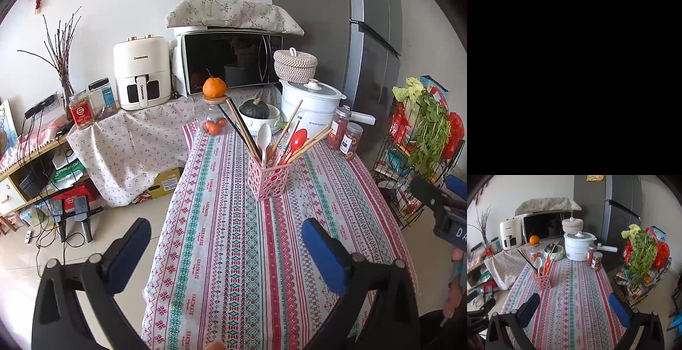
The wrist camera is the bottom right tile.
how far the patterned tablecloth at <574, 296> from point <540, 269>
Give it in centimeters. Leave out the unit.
22.0
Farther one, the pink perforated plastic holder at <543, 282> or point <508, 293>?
point <508, 293>
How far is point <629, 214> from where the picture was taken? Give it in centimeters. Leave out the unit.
62.9
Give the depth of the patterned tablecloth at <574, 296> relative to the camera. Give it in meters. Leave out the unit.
0.393
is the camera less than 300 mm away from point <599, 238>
No
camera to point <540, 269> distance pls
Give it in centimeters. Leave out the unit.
40.6
